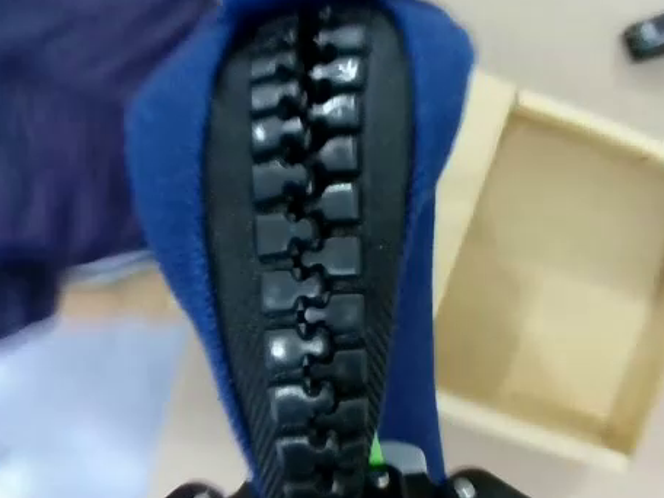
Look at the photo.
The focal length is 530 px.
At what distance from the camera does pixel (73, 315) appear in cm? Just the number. 57.0
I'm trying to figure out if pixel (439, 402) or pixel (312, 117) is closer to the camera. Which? pixel (312, 117)
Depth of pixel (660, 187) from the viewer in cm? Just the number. 41.0
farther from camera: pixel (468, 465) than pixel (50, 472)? No.
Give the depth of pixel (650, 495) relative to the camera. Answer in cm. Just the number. 39.8
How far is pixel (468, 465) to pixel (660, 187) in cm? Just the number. 30.9
